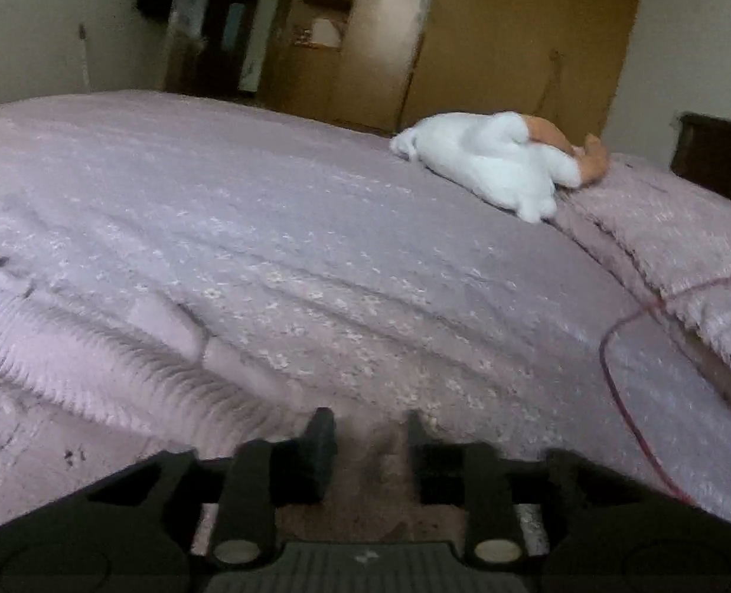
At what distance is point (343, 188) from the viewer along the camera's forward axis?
602 mm

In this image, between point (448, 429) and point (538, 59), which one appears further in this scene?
point (538, 59)

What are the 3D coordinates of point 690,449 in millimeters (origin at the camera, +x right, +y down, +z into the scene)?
(245, 112, 254)

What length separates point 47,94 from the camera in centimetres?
177.5

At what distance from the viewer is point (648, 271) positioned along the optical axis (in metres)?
0.53

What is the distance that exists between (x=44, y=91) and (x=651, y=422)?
2728 mm

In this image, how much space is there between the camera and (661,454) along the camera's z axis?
244mm

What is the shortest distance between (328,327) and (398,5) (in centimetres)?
250.1

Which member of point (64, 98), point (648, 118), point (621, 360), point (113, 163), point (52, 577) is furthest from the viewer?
point (648, 118)

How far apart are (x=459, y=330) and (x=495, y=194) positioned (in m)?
0.54

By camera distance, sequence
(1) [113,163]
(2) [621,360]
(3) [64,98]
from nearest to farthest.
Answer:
(2) [621,360], (1) [113,163], (3) [64,98]

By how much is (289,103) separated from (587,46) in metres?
1.89

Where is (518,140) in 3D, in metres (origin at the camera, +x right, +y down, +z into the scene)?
(0.282, -0.293, 0.760)

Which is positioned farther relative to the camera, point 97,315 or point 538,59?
point 538,59

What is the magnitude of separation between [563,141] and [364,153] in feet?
1.39

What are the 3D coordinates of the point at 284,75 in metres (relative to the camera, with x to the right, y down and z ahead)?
(-0.526, -1.450, 2.634)

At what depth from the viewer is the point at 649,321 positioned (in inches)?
18.52

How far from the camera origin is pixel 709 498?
210 mm

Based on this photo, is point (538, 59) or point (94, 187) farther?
point (538, 59)

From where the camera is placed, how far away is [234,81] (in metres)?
2.99

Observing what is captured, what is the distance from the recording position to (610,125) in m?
2.21

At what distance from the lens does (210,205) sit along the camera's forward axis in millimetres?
425

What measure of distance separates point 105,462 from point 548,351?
12.16 inches
